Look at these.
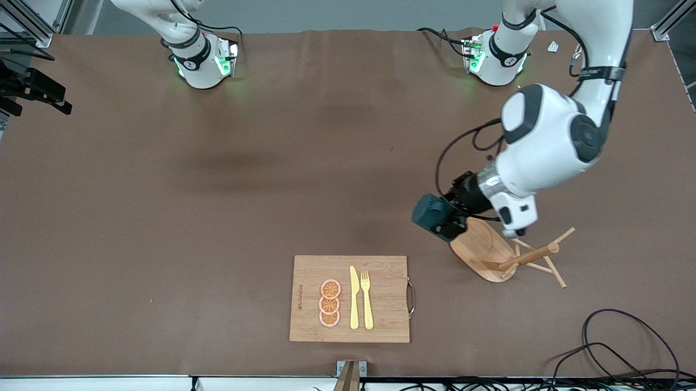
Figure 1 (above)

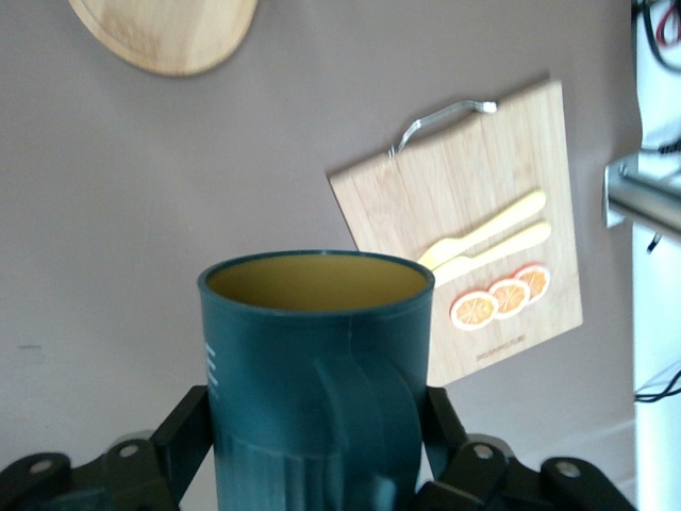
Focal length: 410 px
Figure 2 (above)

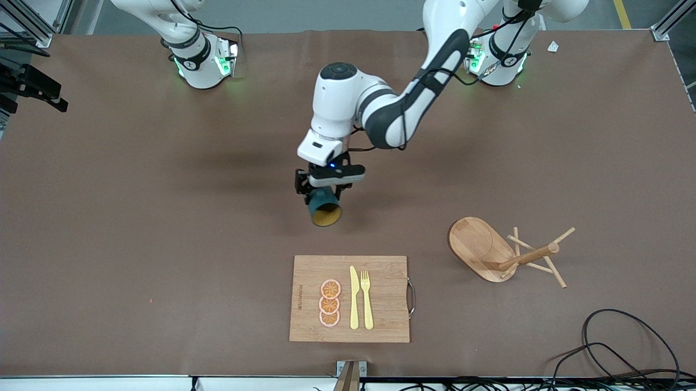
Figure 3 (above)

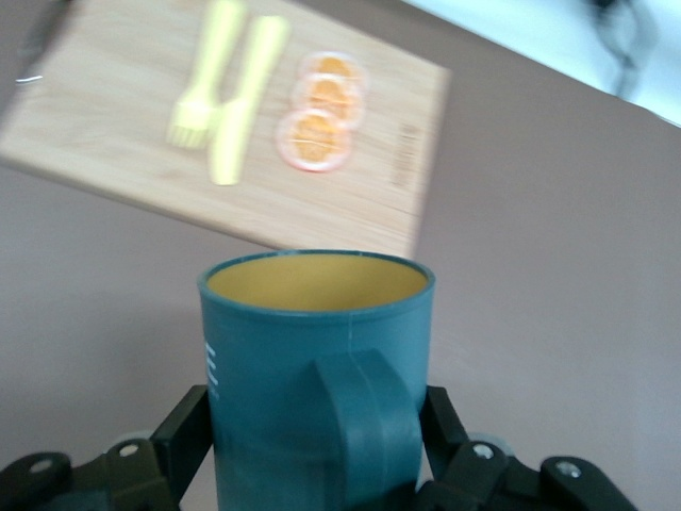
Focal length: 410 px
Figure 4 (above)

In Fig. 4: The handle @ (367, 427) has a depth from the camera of 3.6 inches.
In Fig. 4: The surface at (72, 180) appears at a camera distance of 12.2 inches.
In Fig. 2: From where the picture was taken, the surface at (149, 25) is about 12.3 inches away.
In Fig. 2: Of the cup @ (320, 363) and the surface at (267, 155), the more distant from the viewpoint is the surface at (267, 155).
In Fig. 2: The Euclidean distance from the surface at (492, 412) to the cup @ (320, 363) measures 24.5 inches.
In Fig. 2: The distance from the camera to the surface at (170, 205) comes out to 15.3 inches.
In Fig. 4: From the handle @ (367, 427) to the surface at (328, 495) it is 1.1 inches.
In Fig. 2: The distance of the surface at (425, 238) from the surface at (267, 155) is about 7.2 inches.
